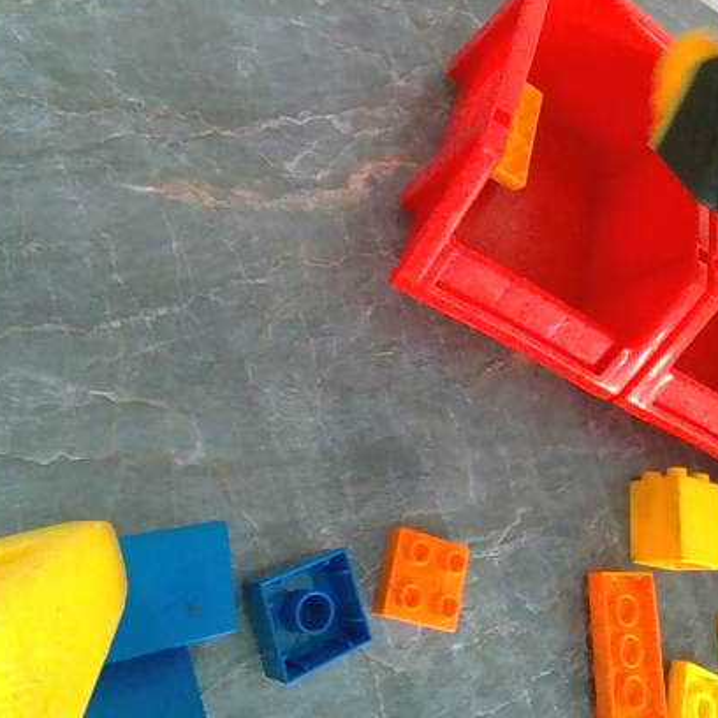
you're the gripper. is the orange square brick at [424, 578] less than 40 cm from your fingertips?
yes

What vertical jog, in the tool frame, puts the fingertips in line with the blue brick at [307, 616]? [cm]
12 cm down

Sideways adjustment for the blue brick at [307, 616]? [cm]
5 cm left

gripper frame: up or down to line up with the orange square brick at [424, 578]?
down

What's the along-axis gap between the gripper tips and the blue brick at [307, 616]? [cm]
9 cm

